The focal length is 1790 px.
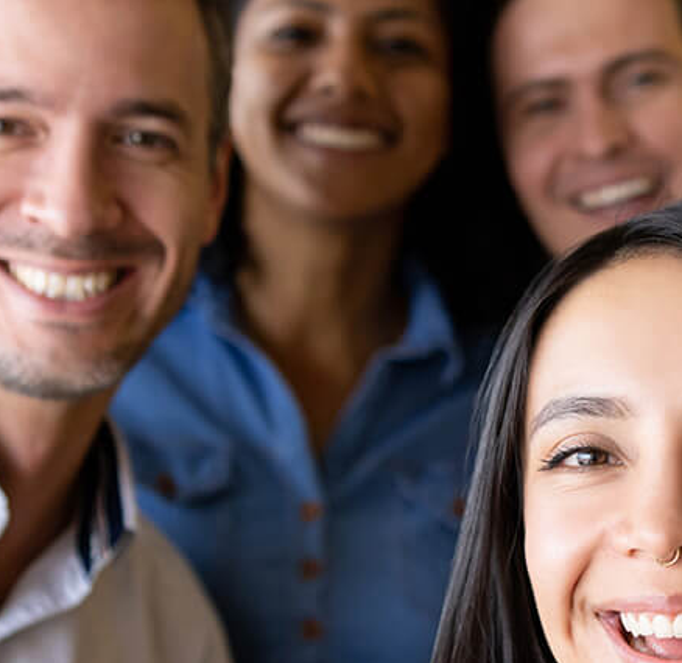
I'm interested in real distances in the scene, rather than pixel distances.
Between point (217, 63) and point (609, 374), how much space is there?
761 mm

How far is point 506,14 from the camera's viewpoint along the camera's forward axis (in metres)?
2.36

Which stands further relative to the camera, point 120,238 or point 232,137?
point 232,137

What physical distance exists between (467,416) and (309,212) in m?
0.33

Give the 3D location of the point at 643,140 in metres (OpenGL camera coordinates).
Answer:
(0.38, 0.24, -2.26)

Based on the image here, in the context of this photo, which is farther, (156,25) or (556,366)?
(156,25)

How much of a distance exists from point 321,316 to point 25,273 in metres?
0.62

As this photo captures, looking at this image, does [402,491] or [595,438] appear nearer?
[595,438]

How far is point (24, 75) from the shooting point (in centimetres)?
181

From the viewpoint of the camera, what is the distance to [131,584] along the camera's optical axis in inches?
77.9

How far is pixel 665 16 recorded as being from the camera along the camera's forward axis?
230cm

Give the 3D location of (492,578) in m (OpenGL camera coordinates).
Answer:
(0.13, -0.21, -1.50)

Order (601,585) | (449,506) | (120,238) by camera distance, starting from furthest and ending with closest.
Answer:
(449,506)
(120,238)
(601,585)

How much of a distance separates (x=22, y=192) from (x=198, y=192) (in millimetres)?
188

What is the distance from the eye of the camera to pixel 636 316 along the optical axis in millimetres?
1373

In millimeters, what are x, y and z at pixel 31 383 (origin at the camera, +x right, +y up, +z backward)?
(-311, -53, -1826)

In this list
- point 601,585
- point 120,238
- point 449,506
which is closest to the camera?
point 601,585

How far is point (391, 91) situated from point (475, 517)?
960mm

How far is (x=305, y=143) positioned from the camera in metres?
2.30

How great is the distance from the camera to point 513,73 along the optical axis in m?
2.33

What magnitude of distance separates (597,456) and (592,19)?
103 cm

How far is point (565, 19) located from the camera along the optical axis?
89.9 inches

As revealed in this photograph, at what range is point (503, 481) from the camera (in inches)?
58.0
